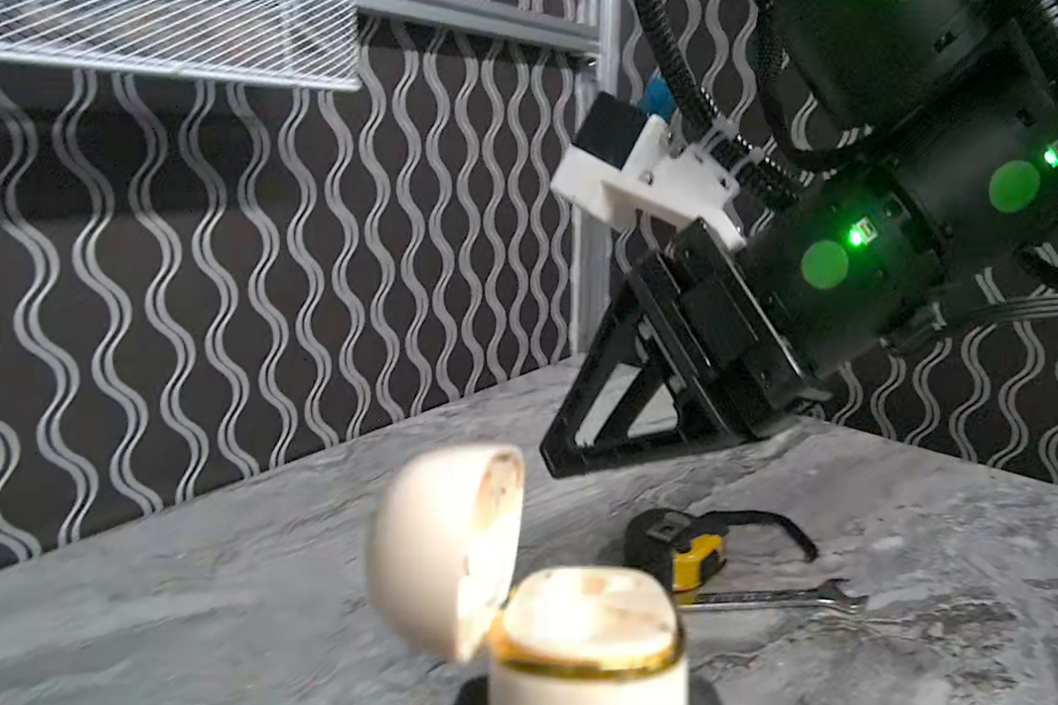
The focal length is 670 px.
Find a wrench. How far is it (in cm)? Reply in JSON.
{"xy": [822, 598], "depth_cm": 45.2}
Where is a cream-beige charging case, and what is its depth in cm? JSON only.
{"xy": [583, 635], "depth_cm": 7.0}
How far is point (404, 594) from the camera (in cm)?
7.4
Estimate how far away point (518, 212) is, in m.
0.860
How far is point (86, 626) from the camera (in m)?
0.404
